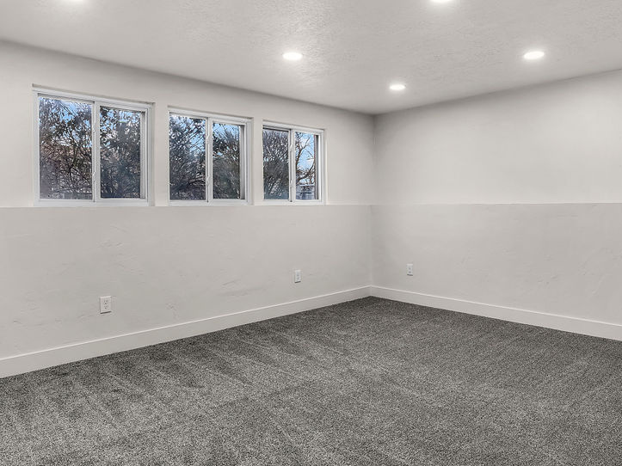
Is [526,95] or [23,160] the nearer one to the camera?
[23,160]

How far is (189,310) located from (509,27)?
361 centimetres

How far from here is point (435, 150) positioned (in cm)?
551

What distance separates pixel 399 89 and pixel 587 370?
3126 mm

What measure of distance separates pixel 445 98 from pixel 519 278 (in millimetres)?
2179

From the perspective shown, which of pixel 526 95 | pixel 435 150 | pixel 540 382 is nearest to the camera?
pixel 540 382

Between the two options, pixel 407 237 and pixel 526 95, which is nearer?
pixel 526 95

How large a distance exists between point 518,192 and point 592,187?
0.73m

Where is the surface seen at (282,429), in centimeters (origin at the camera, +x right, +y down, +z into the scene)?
(-15, 106, 259)

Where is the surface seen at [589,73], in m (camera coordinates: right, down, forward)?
(2.63, -1.50, 4.12)

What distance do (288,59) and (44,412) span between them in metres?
3.00

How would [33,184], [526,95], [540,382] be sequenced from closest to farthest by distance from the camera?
1. [540,382]
2. [33,184]
3. [526,95]

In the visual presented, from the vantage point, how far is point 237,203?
500 centimetres

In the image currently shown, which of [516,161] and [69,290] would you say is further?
[516,161]

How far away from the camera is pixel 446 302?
5.36m

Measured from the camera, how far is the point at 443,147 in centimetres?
543

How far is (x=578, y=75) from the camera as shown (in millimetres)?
4188

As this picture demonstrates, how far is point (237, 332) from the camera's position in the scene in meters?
4.59

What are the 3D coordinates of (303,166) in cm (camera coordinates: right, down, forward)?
(-8, -82, 565)

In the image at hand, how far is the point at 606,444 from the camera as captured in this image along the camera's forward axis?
7.50 ft

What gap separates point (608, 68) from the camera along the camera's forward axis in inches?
155

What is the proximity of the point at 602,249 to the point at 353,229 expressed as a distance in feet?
9.33

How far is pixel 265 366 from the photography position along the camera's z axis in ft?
11.8
